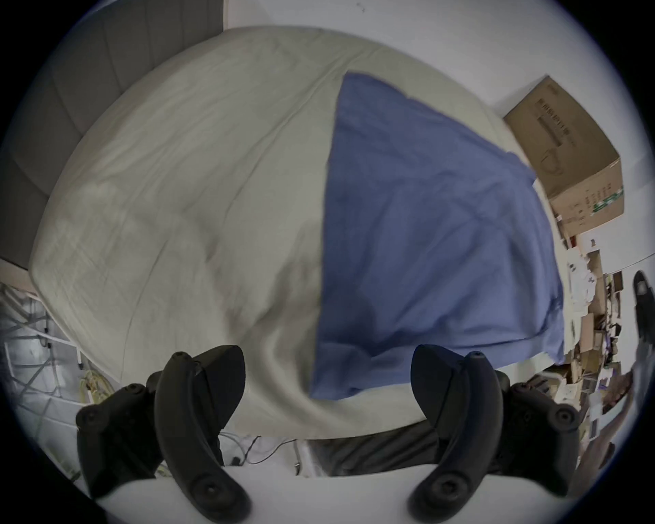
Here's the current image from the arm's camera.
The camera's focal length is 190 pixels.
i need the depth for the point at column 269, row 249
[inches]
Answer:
5.6in
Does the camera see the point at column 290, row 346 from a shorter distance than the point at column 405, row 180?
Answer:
yes
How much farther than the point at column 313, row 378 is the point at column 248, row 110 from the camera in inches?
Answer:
2.2in
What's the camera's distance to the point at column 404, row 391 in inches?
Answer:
5.2in
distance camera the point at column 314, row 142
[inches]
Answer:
7.1in
